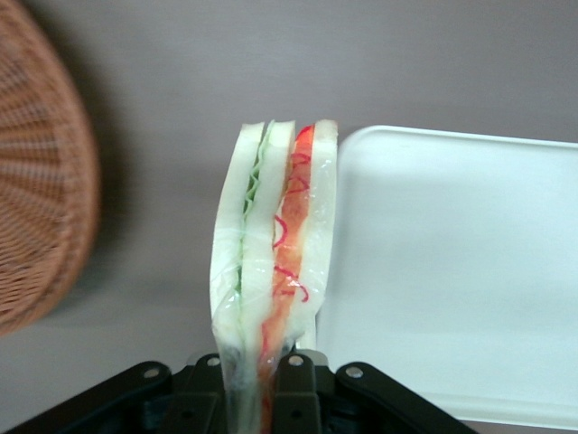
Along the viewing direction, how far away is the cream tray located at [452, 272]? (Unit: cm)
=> It's roughly 30.2 centimeters from the lens.
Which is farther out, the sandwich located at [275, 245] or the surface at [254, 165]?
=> The surface at [254, 165] is the farther one.
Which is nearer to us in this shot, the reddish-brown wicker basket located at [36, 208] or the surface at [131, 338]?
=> The reddish-brown wicker basket located at [36, 208] is closer to the camera.
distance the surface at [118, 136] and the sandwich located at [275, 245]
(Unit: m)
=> Straight line: 0.207 meters.
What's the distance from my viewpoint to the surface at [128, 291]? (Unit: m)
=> The surface at [128, 291] sits about 0.318 meters away.
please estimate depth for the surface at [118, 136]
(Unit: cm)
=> Estimated at 27.8 centimeters.
